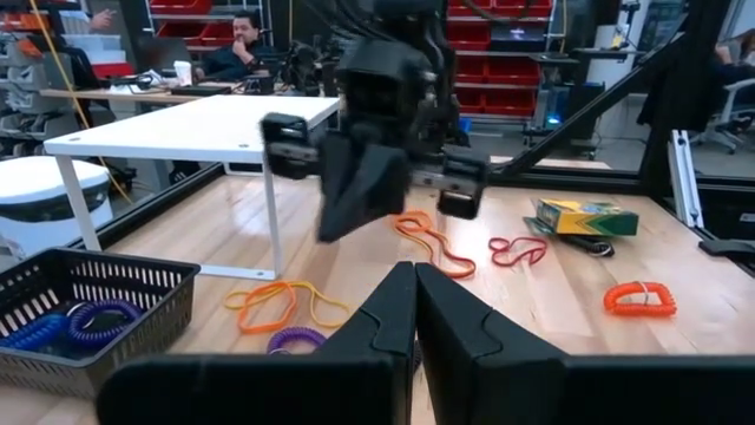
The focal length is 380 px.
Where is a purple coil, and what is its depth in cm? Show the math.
Position in the image: (291, 334)
Edges: (268, 343), (319, 334)
Span in the image = √((319 - 268)² + (343 - 334)²) = 52 px
Real span ≈ 4.1 cm
Depth = focal length · real span / span in the image = 380 · 4.1 / 52 = 30.0 cm
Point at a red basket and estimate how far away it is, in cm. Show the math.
Position in the image: (510, 70)
Edges: (487, 71), (539, 71)
Span in the image = 539 - 487 = 52 px
Real span ≈ 48.3 cm
Depth = focal length · real span / span in the image = 380 · 48.3 / 52 = 353.0 cm
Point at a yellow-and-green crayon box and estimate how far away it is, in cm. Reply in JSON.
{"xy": [572, 217], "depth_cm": 46.1}
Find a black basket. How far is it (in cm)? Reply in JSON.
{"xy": [64, 278], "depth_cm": 34.4}
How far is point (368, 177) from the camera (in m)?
0.27
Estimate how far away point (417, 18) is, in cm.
29.7
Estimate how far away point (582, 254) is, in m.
0.45
